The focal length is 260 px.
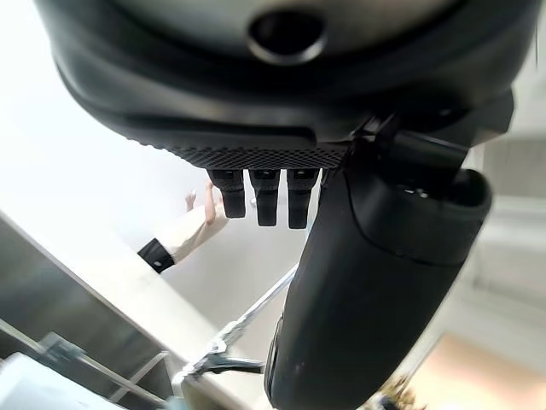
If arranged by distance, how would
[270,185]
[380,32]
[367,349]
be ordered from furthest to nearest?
1. [270,185]
2. [367,349]
3. [380,32]

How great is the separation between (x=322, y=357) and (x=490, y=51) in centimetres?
8.2

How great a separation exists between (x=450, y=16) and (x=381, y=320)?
0.216 ft

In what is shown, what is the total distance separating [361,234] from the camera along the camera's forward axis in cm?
6.1

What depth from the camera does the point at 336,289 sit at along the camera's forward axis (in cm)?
6.7

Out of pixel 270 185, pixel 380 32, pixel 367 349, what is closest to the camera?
pixel 380 32

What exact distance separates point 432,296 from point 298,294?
3.6 cm

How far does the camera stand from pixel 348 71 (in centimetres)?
4.9

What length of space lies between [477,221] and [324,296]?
0.131 feet

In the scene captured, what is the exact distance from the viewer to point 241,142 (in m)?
0.066

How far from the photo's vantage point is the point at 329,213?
0.222 feet

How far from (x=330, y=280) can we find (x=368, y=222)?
19 millimetres

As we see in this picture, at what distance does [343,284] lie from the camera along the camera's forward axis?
66mm

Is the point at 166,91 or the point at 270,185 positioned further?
the point at 270,185

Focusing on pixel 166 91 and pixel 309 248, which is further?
pixel 309 248

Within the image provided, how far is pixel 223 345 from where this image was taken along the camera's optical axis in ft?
1.593

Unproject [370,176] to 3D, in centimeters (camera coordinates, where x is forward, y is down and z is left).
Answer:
(5.8, -0.9, -2.0)

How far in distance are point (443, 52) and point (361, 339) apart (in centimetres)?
6.9

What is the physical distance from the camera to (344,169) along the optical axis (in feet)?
0.211

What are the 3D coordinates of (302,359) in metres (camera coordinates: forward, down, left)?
(0.080, 0.044, -0.005)

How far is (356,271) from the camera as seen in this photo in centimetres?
6.4

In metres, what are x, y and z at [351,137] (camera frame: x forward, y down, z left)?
(0.063, -0.019, -0.017)
